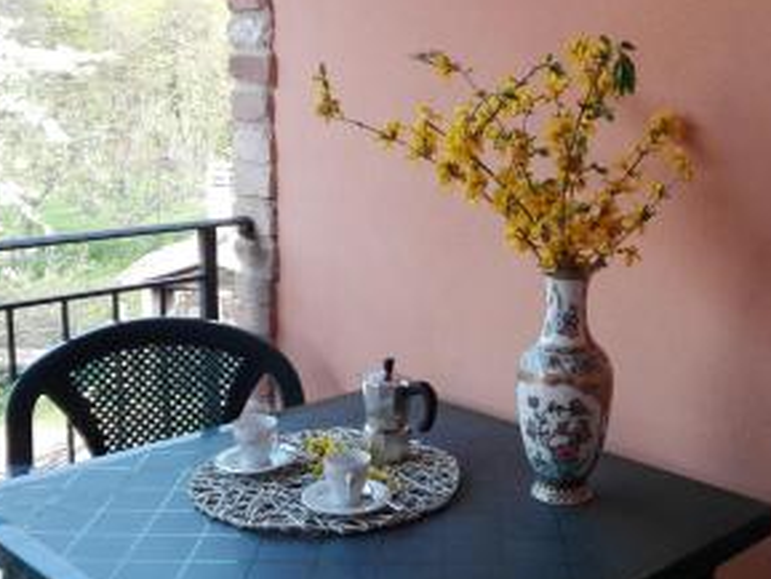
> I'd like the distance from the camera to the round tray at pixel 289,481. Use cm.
222 centimeters
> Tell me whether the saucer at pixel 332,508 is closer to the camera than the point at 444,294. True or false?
true
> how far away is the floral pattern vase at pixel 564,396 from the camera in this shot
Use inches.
83 inches
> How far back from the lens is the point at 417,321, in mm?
2722 millimeters
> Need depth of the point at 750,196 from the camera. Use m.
2.21 meters
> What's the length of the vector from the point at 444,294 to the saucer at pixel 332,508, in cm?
64 centimeters
